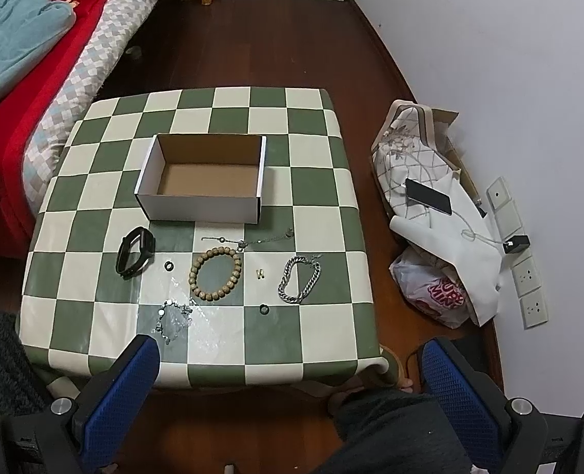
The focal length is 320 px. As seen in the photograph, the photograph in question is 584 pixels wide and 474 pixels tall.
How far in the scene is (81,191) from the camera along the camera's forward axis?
19.02 inches

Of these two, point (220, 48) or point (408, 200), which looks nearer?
point (408, 200)

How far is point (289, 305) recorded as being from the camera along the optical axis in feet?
1.426

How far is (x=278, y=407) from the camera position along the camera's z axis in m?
0.753

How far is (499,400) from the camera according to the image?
0.210 feet

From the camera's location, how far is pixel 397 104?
870 millimetres

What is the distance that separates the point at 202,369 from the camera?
1.247 ft

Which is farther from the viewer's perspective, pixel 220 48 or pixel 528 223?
pixel 220 48

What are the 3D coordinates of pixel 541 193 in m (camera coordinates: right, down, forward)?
(0.658, -0.122, 0.641)

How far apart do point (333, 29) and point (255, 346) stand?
1.989 metres

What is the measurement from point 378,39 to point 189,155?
163.1 cm

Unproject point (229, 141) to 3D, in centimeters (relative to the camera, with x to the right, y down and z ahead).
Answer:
(-10.0, -15.4, 48.6)

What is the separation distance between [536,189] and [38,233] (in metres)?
1.139

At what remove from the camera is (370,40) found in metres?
1.683

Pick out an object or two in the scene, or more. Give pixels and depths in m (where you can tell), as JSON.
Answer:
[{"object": "phone", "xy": [429, 196], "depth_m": 0.860}, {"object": "crumpled silver chain", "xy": [172, 317]}, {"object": "empty white cardboard box", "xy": [204, 179], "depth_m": 0.515}, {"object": "silver chain bracelet", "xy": [300, 279]}, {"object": "green-and-cream checkered table", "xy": [318, 218], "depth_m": 0.504}, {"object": "black wristband", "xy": [135, 251], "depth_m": 0.445}]

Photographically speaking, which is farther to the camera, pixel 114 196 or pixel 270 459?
pixel 270 459

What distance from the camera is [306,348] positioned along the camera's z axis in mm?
409

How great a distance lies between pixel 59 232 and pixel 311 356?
464 mm
